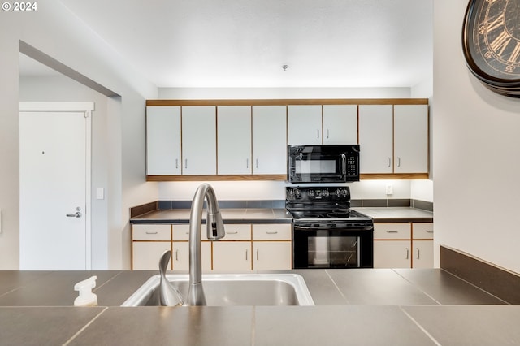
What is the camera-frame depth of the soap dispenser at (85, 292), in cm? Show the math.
Opposite edges: (92, 276), (92, 306)
Real span across the line of sight ≈ 7.5 cm
Span in the image = 306 - 276 = 30 px
Focal length ≈ 270 px
Depth = focal length · real span / span in the image = 270 · 7.5 / 30 = 67.5 cm
